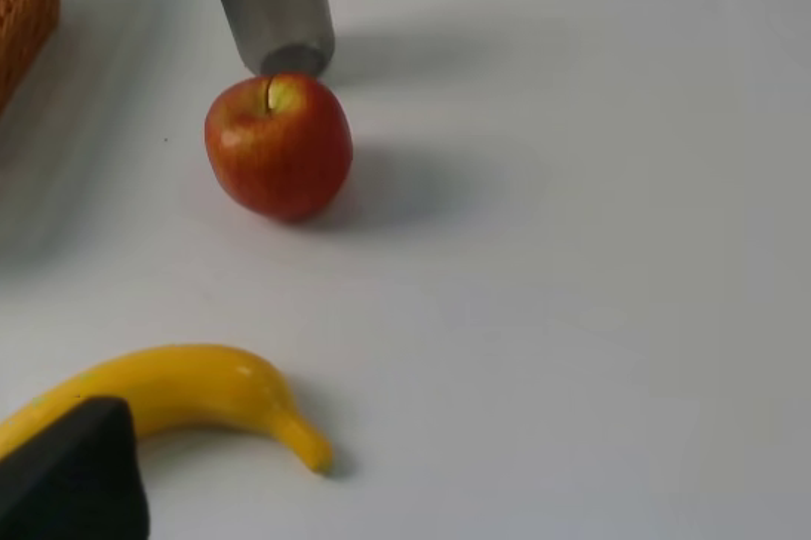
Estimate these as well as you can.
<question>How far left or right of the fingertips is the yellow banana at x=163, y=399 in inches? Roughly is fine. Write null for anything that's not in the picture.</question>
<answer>5 inches left</answer>
